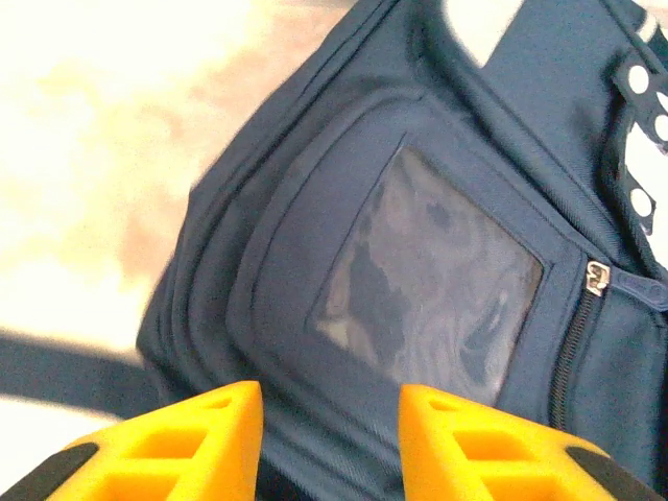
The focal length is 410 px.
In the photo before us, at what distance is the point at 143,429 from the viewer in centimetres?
7.0

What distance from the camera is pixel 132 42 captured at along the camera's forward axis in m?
0.221

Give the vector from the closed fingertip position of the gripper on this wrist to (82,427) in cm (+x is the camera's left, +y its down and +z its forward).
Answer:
(10.3, 3.9, 7.7)

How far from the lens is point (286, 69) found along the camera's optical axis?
24.5 cm

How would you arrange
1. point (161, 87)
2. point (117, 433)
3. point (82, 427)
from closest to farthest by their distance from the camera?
point (117, 433), point (82, 427), point (161, 87)

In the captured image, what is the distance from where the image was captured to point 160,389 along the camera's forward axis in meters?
0.179

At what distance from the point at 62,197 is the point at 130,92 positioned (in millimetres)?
66

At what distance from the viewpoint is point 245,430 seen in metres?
0.078

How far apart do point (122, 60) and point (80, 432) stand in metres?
0.185

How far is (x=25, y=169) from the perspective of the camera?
19.0 centimetres

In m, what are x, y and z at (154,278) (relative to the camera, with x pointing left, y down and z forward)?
(0.082, 0.011, 0.194)

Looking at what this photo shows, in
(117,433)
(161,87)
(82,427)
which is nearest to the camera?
(117,433)

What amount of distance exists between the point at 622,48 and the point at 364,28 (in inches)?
5.68

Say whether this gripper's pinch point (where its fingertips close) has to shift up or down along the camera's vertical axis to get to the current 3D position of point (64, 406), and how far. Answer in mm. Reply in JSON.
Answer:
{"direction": "down", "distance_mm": 30}

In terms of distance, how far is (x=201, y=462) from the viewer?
0.195 ft

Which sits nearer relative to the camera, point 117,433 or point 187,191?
point 117,433

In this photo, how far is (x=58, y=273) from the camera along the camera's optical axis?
0.183m

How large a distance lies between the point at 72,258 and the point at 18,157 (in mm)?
56

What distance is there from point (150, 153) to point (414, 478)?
7.57 inches

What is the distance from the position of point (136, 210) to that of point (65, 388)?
0.085 metres

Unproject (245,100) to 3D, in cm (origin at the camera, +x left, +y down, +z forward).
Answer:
(4.6, -8.7, 23.2)

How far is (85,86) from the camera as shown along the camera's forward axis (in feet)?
0.682

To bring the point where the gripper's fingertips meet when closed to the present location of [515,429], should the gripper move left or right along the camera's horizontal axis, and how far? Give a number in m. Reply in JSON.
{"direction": "right", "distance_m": 0.032}

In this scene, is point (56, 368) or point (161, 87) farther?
point (161, 87)

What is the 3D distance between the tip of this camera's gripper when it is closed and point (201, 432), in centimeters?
3.2

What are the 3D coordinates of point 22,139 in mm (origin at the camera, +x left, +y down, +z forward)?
(145, -55, 193)

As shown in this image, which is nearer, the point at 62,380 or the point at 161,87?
the point at 62,380
